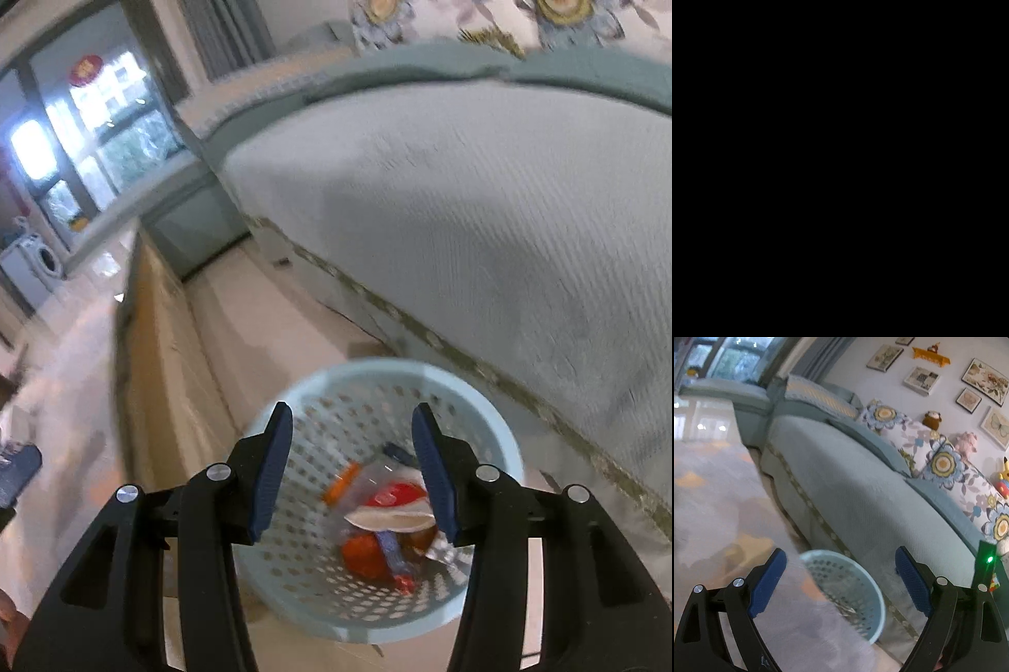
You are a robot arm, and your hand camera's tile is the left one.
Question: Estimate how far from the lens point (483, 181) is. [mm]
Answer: Approximately 198 mm.

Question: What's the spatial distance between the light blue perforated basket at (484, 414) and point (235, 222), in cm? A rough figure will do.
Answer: Roughly 113 cm in a straight line.

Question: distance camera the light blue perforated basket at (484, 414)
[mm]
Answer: 241 mm, roughly.

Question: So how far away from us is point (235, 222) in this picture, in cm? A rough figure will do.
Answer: 112 cm from the camera.

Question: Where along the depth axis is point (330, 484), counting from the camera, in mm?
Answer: 393 mm from the camera.

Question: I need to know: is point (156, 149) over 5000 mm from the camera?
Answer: No

